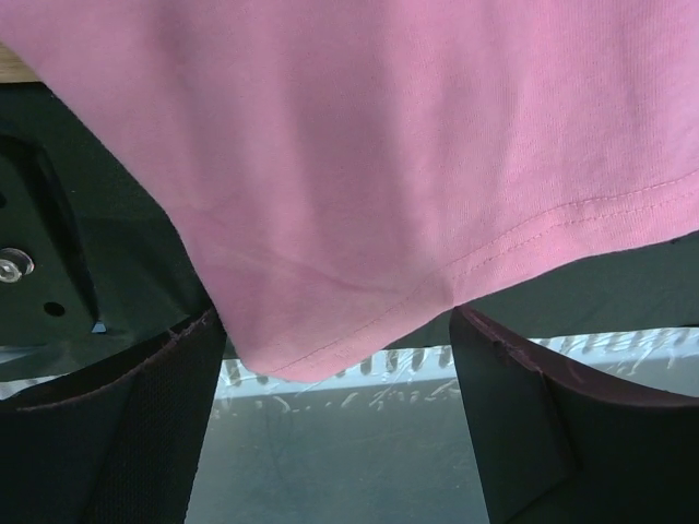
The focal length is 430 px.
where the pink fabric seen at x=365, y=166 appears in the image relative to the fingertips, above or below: Above.
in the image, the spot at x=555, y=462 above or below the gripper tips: Below.
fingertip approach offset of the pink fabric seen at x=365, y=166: 2.2 cm.
